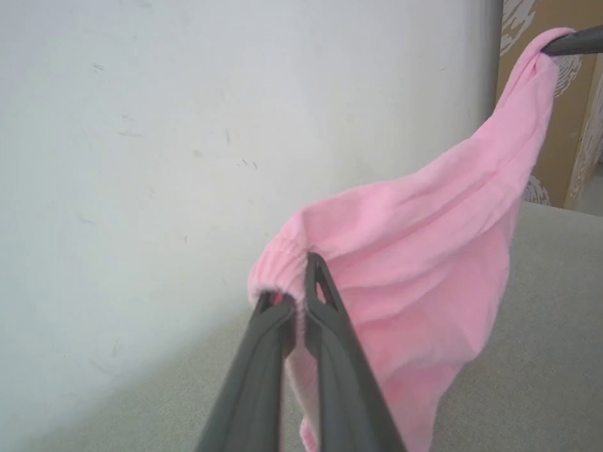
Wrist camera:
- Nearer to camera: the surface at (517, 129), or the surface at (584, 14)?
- The surface at (517, 129).
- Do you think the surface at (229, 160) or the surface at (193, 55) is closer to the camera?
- The surface at (193, 55).
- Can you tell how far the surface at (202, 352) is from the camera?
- About 19.6 inches.
